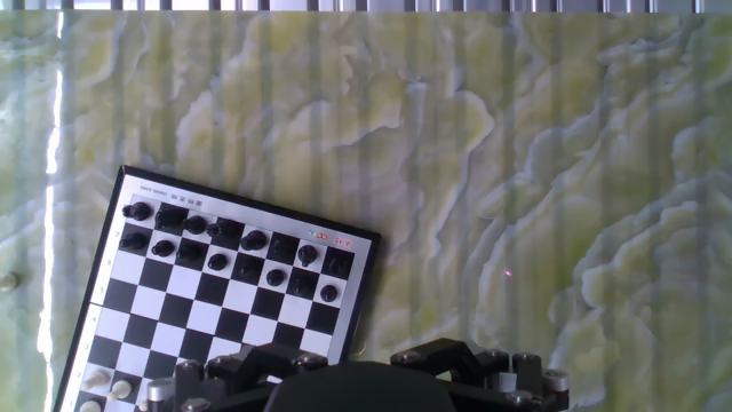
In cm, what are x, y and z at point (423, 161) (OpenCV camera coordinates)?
(4.5, -3.3, 42.8)

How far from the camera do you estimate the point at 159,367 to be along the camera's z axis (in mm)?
407

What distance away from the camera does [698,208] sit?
1.420 feet

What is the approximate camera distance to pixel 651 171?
0.432 metres

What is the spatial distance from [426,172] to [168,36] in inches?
9.37

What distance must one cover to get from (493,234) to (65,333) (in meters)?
0.359

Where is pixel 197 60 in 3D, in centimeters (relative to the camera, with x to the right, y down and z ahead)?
(-14.1, -11.5, 42.4)

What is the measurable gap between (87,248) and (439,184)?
0.959ft

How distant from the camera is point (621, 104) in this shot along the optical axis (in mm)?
431

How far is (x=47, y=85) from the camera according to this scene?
0.421 meters

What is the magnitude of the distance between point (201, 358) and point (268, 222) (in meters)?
0.119

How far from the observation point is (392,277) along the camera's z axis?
1.401 ft

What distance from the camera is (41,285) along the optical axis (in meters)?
0.421

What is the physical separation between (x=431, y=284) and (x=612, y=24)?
0.862 ft

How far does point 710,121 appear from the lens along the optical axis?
433 mm

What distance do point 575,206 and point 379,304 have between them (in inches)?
7.19

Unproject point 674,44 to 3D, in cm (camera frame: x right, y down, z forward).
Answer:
(25.4, -13.1, 43.3)

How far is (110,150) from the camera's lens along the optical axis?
0.422 meters
